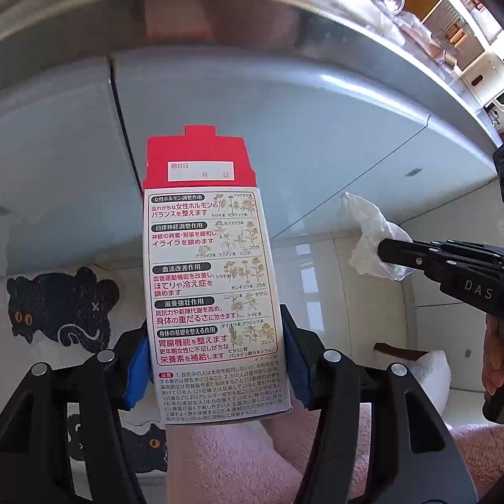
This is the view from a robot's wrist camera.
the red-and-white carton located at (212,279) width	5.3 centimetres
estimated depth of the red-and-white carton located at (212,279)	9.4 centimetres
